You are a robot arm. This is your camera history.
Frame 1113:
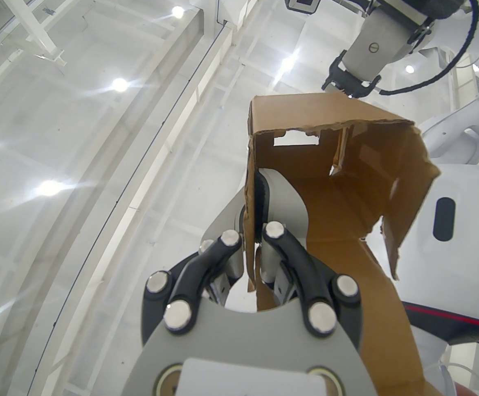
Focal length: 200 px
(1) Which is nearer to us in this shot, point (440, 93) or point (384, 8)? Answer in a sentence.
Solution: Point (440, 93) and point (384, 8) differ in depth, and the closer of them is point (384, 8).
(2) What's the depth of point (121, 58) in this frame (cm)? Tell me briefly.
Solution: Point (121, 58) is at a depth of 361 cm.
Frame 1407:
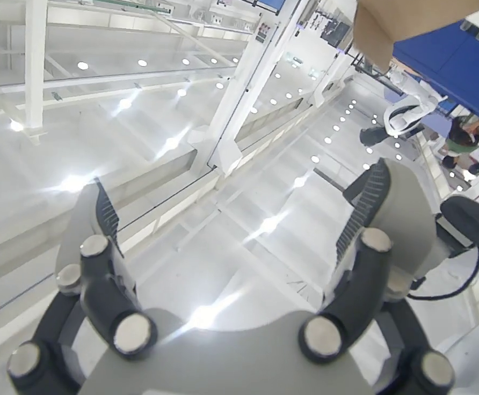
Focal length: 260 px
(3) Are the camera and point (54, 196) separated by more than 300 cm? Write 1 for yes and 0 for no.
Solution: 1
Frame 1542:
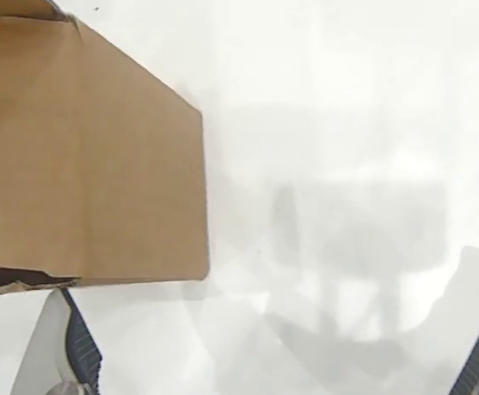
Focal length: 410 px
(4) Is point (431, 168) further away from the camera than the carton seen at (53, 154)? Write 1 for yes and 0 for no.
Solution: 1
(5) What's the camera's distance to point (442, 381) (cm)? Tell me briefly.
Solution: Looking through the camera, point (442, 381) is about 14 cm away.
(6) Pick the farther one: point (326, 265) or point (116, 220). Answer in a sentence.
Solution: Of point (326, 265) and point (116, 220), the one with the larger depth is point (326, 265).
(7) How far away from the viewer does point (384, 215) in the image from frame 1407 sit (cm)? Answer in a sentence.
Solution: The distance between the lens and point (384, 215) in the image from frame 1407 is 8 cm.
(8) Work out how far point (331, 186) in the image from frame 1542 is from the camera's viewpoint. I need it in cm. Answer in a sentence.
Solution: The camera is separated from point (331, 186) in the image from frame 1542 by 17 cm.
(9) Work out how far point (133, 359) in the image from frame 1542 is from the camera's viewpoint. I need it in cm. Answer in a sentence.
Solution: Point (133, 359) in the image from frame 1542 has a depth from the camera of 20 cm.
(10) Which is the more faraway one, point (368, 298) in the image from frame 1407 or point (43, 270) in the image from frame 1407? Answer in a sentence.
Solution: In terms of distance to the camera, between point (368, 298) in the image from frame 1407 and point (43, 270) in the image from frame 1407 the larger belongs to point (43, 270) in the image from frame 1407.
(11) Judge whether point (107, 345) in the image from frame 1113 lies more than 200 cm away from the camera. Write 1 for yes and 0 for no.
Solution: 1
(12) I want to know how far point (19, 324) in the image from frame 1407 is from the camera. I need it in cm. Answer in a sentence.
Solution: In camera coordinates, point (19, 324) in the image from frame 1407 has a depth of 320 cm.
